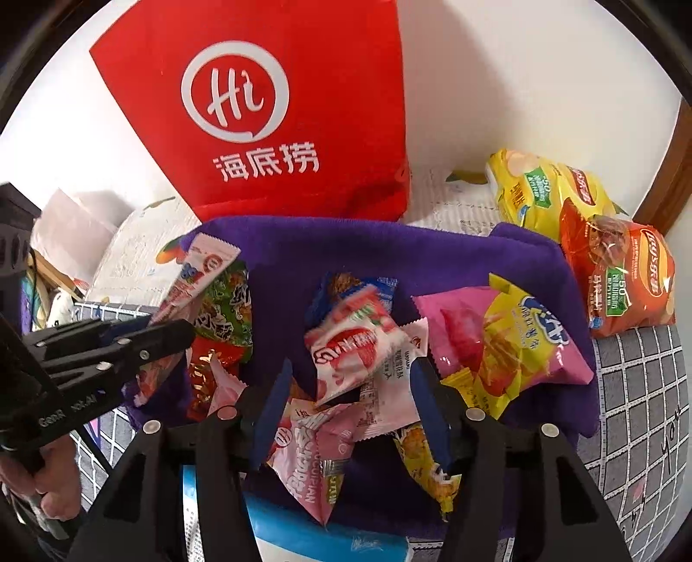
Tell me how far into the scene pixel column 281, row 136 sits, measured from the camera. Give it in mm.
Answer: 161 mm
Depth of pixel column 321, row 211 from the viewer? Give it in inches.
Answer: 8.9 in
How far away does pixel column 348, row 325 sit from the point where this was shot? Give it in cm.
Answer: 17.0 cm
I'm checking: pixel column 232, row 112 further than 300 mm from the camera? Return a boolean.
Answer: false
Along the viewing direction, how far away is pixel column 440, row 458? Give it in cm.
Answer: 6.8 cm
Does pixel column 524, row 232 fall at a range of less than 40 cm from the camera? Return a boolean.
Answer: true
